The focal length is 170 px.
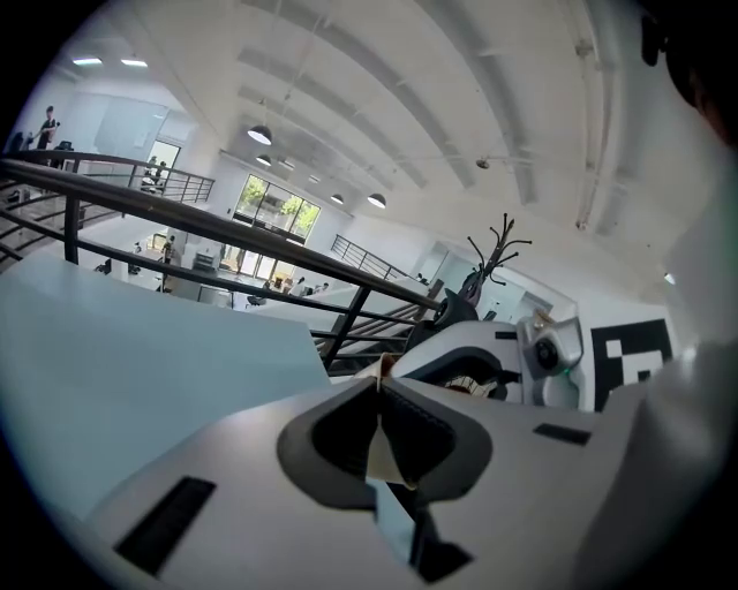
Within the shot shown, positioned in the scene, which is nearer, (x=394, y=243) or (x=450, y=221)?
(x=450, y=221)

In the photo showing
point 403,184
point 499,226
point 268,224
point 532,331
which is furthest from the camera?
point 268,224

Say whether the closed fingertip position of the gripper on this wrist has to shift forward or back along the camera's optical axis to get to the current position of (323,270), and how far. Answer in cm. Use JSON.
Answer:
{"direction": "forward", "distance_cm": 63.0}

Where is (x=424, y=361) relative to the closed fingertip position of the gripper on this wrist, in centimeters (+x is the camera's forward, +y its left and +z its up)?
(1.2, -3.2, 0.3)

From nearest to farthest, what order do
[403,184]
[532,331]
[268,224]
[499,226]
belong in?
[532,331], [499,226], [403,184], [268,224]

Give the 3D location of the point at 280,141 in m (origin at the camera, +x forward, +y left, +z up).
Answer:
(4.313, 3.046, 5.110)

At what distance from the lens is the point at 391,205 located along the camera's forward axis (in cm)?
549.2

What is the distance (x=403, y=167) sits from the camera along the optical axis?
13.161 ft

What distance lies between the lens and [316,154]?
486.0cm

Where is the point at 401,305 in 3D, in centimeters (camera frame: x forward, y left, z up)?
(374.5, -65.0, -27.0)

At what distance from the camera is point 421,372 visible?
11.8 centimetres

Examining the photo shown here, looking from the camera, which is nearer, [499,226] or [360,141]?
[499,226]

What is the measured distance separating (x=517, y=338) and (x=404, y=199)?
5.948 m

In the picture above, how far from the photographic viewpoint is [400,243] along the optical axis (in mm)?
5202

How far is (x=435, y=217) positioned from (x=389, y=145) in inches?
86.62

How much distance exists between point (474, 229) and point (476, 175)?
4.035 ft

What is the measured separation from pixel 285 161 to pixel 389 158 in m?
3.671

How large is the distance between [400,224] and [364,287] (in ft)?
15.936

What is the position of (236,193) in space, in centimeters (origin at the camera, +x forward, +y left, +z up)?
(510.5, 513.6, 383.9)

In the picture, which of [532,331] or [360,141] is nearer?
[532,331]

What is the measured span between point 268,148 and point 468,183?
641.7cm

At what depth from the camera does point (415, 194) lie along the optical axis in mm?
4865

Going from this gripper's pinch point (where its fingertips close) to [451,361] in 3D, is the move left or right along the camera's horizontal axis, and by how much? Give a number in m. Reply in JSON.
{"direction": "right", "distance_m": 0.049}

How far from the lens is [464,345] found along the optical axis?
4.55 inches

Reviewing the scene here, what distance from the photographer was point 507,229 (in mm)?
880

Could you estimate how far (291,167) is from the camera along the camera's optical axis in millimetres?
5025

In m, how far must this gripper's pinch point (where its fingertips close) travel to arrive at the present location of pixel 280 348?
0.506
